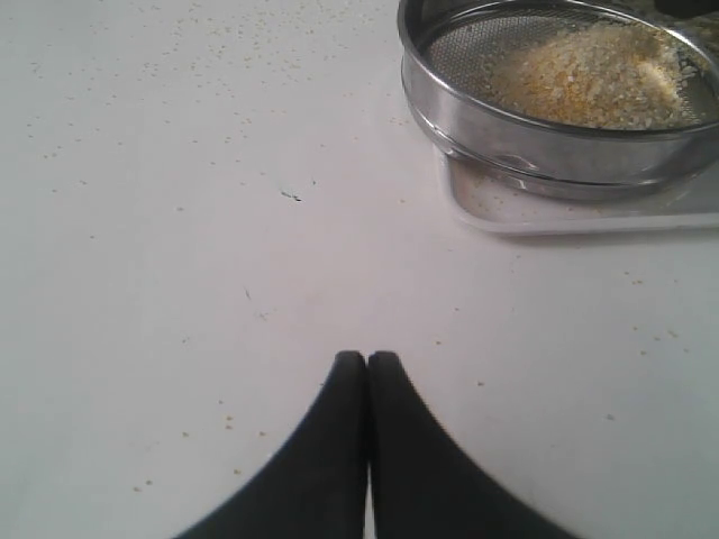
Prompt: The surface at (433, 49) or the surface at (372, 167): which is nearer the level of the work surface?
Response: The surface at (372, 167)

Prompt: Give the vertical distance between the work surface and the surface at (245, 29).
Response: About 0.0 cm

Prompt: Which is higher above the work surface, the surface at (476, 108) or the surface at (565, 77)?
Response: The surface at (476, 108)

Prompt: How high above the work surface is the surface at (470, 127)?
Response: About 4.3 cm

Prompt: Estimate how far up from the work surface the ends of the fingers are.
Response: About 10.8 cm

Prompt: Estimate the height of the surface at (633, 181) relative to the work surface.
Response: About 2.4 cm

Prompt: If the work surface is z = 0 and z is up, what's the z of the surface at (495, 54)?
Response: About 1.8 cm

